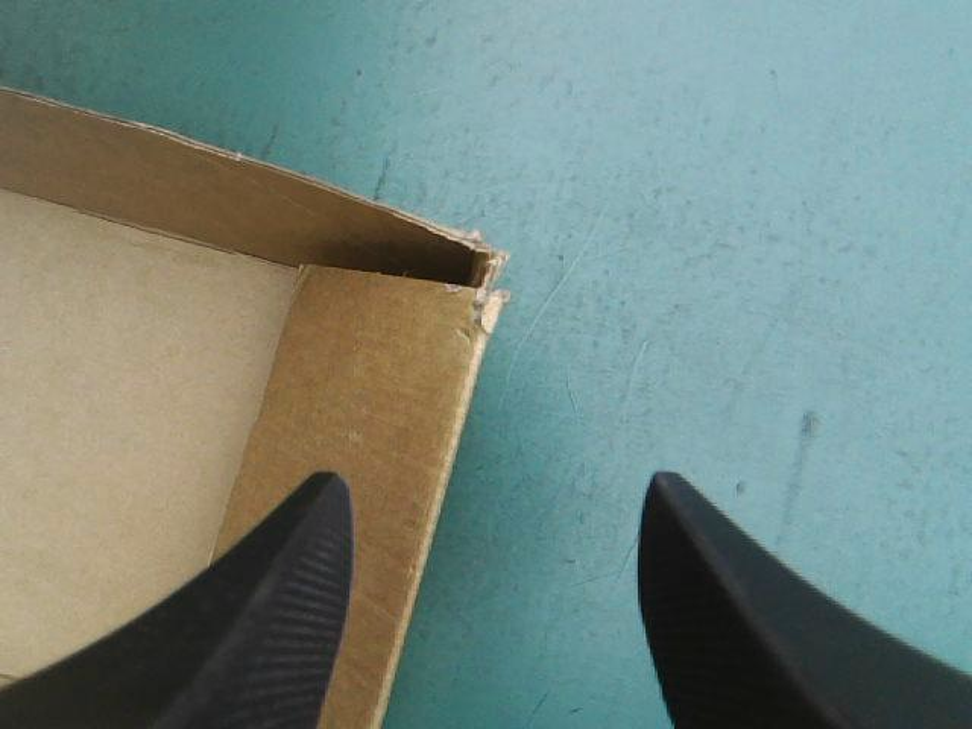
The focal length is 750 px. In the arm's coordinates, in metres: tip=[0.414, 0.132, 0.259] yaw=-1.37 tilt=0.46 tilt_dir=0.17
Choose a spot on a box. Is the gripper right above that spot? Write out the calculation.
Box: pixel (228, 327)
Going straight down, the gripper lands at: (477, 453)
Gap right in the picture ≈ -0.099 m
Gap up in the picture ≈ 0.047 m
Picture right, in the arm's axes = (cos(yaw), sin(yaw)) = (cos(-1.37), sin(-1.37)) = (0.199, -0.980)
Picture up, in the arm's axes = (-sin(yaw), cos(yaw)) = (0.980, 0.199)
Move = gap right × picture right + gap up × picture up = -0.099 × (0.199, -0.980) + 0.047 × (0.980, 0.199) = (0.026, 0.106) m
New position = tip + move = (0.414, 0.132) + (0.026, 0.106) = (0.440, 0.238) m
Length of the move = √(0.026² + 0.106²) = 0.109 m
Lined up (within 0.02 m)? 0.109 ≥ 0.02, so no
